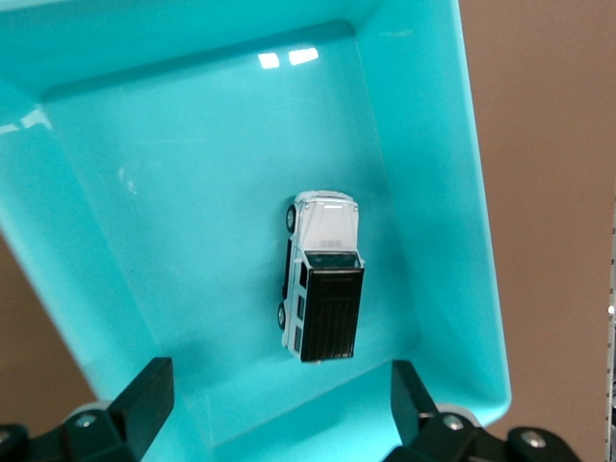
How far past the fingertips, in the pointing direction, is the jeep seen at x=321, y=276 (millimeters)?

98 mm

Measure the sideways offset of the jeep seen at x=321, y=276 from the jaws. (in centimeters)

right by 2.0 cm

